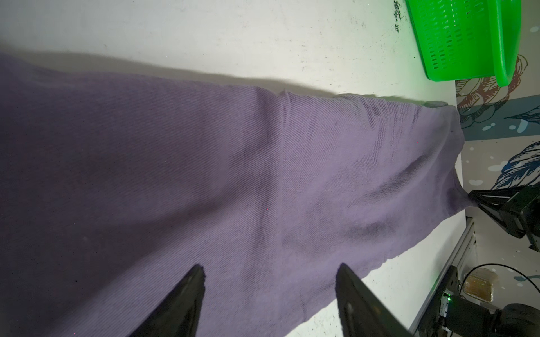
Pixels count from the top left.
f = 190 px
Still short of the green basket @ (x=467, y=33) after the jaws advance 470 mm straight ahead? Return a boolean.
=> false
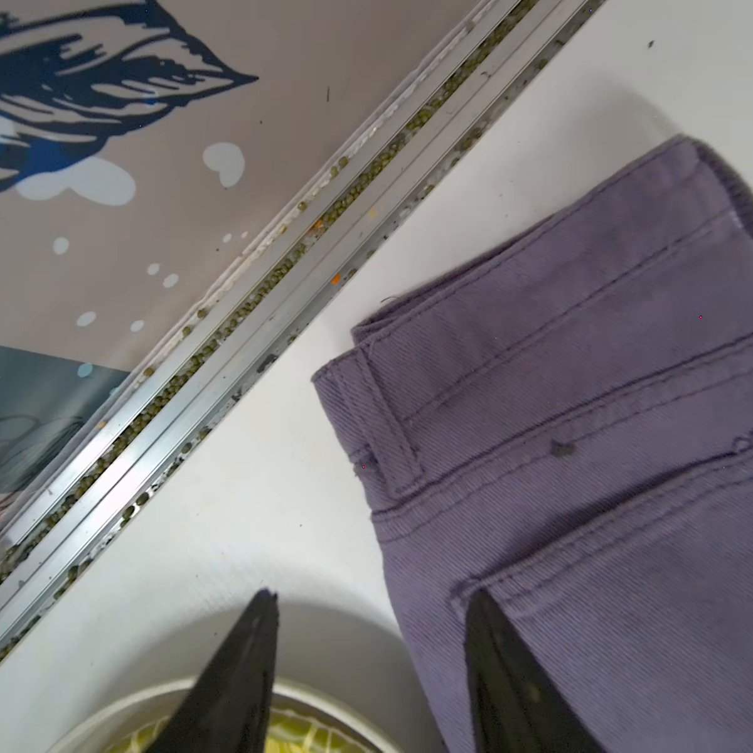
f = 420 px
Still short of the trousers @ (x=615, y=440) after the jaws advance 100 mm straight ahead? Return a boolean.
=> false
